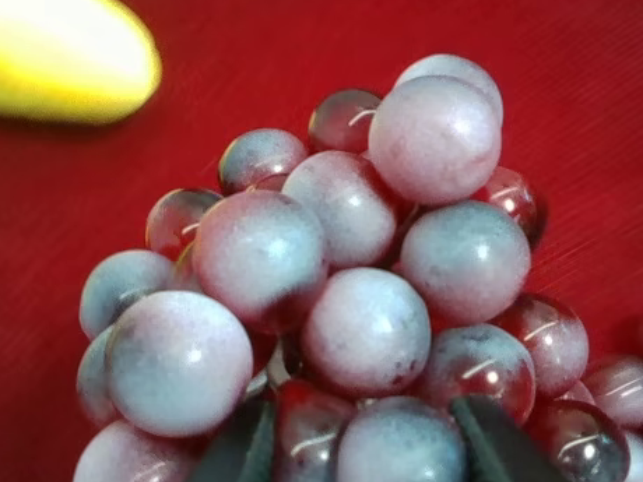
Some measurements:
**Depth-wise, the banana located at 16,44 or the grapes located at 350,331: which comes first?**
The grapes sits closer.

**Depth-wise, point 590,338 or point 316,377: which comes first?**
Point 316,377 sits closer.

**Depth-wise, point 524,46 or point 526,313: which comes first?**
Point 526,313 sits closer.

